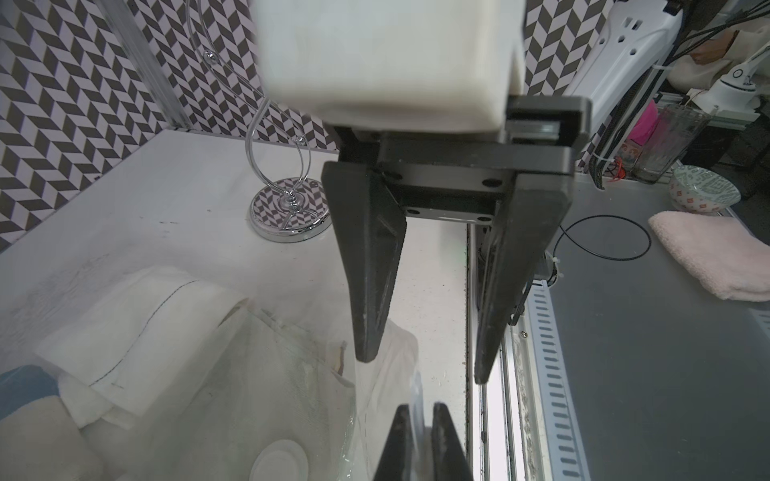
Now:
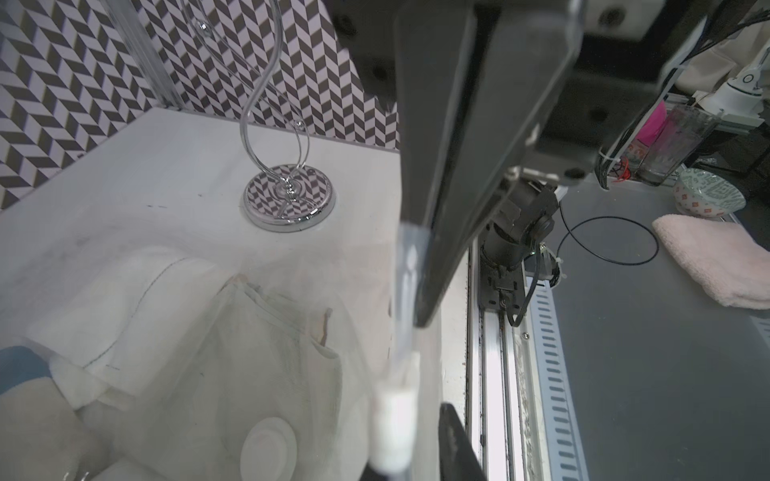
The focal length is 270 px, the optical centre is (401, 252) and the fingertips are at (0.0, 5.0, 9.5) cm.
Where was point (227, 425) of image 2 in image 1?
[237, 446]
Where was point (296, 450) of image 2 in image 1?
[307, 469]
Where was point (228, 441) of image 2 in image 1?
[237, 461]
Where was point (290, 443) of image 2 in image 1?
[302, 463]
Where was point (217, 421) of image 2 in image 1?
[227, 441]
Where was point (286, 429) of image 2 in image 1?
[298, 451]
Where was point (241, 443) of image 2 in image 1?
[251, 464]
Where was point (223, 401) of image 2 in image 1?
[234, 422]
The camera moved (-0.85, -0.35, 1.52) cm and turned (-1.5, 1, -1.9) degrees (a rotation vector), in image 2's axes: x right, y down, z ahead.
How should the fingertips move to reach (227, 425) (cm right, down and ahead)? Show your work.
Match in image 1: (237, 446)
Lens distortion: small
Corrected for the turn = (237, 446) rotated by (1.5, -1, 1.9) degrees = (227, 432)
Shift in y = 432 - 425 = 7 px, too small to triangulate
Depth by eye ~ 26.5 cm
Right of the camera ~ -17.2 cm
Down from the camera ~ 16.0 cm
Offset = (right, down, depth) - fingertips = (-17.2, 16.0, 26.5) - (0.0, 5.0, 9.5) = (-17.2, 11.0, 17.0) cm
Between the fingers? no
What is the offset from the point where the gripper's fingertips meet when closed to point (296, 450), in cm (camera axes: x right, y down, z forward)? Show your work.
Match in image 1: (307, 469)
Lens distortion: small
Corrected for the turn = (307, 469) rotated by (1.5, -1, 1.9) degrees = (297, 456)
Shift in y = 456 - 450 = 6 px, too small to triangulate
Depth by eye ~ 26.5 cm
Right of the camera ~ -10.5 cm
Down from the camera ~ 18.3 cm
Offset = (right, down, depth) - fingertips = (-10.5, 18.3, 26.5) - (0.0, 5.0, 9.5) = (-10.5, 13.3, 17.0) cm
Between the fingers? no
